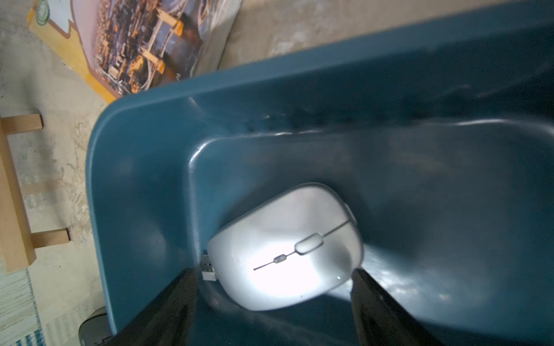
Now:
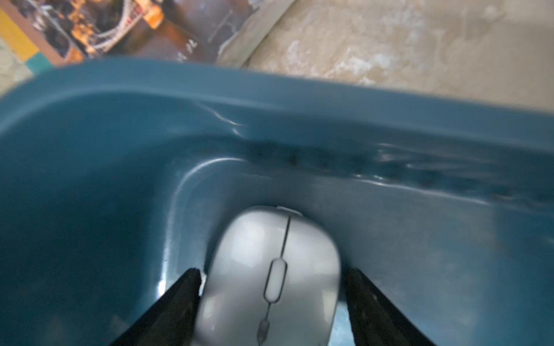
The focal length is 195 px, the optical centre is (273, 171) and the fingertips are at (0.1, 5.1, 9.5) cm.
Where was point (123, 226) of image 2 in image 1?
[166, 190]
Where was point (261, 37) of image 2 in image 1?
[219, 53]
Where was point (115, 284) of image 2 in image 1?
[168, 226]
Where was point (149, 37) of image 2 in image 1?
[160, 79]
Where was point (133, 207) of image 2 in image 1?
[168, 178]
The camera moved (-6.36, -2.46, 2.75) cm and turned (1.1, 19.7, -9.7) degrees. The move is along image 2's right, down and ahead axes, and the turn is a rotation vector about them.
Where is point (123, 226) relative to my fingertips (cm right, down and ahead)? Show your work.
Match in image 1: (166, 190)
Lens distortion: small
Without the rotation = (166, 190) rotated by (-1.1, -19.7, 9.7) degrees = (50, 169)
Shift in x = 50 - 123 = -73 px
Pixels from centre = 50 - 273 = -223 px
Depth = (focal length · move right - pixels from centre · move ahead) / shift = (195 · (-6.36) - (-223) · 2.75) / (-73) = (-1240.2 - (-613.25)) / (-73) = -626.95 / (-73) = 8.6 cm
Right of the camera = (x - centre x) · depth / focal length = (123 - 273) · 8.6 / 195 = -6.6 cm
Down from the camera = (y - centre y) · depth / focal length = (226 - 171) · 8.6 / 195 = 2.4 cm
Offset = (right, down, depth) - fingertips = (-6.6, 2.4, 8.6) - (0.1, 5.1, 9.5) = (-6.7, -2.7, -0.9) cm
Between the fingers? no
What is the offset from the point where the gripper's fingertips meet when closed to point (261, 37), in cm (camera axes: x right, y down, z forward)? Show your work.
Match in image 1: (219, 53)
Lens distortion: small
Without the rotation = (219, 53) rotated by (-1.1, -19.7, 9.7) degrees = (163, 26)
Shift in x = 163 - 261 = -98 px
Pixels from centre = 163 - 273 = -110 px
Depth = (focal length · move right - pixels from centre · move ahead) / shift = (195 · (-6.36) - (-110) · 2.75) / (-98) = (-1240.2 - (-302.5)) / (-98) = -937.7 / (-98) = 9.6 cm
Right of the camera ≈ -0.6 cm
Down from the camera ≈ -6.1 cm
Offset = (right, down, depth) - fingertips = (-0.6, -6.1, 9.6) - (0.1, 5.1, 9.5) = (-0.7, -11.2, 0.1) cm
Between the fingers? no
